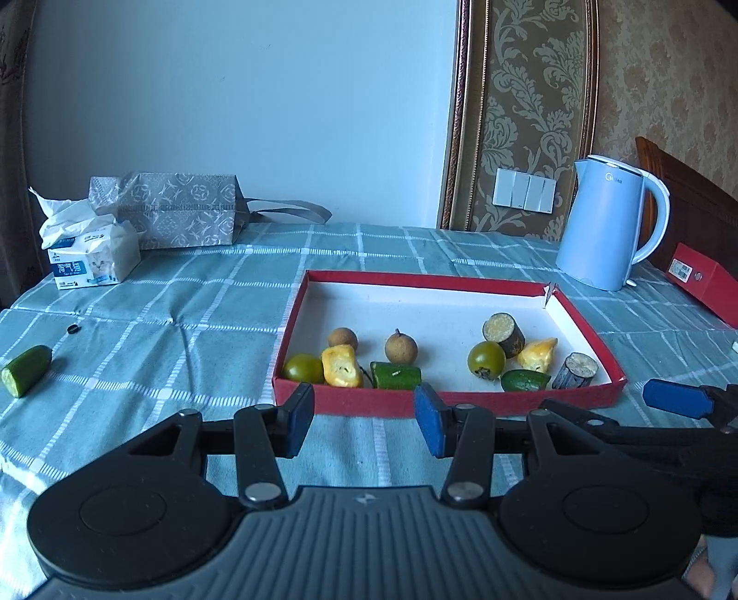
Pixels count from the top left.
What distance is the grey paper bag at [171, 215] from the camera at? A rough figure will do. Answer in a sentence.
From where the picture was taken, the grey paper bag at [171, 215] is about 49 centimetres away.
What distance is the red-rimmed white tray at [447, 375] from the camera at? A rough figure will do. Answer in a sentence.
From where the picture was taken, the red-rimmed white tray at [447, 375] is about 30 centimetres away.
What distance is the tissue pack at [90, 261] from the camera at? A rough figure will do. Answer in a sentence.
From where the picture was taken, the tissue pack at [90, 261] is about 37 centimetres away.
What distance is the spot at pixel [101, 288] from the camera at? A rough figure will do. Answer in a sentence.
From where the picture was taken, the spot at pixel [101, 288] is about 39 centimetres away.
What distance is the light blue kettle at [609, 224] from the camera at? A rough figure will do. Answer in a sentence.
From where the picture was taken, the light blue kettle at [609, 224] is about 48 centimetres away.
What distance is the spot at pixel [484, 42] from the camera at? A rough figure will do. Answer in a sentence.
From where the picture was taken, the spot at pixel [484, 42] is about 56 centimetres away.
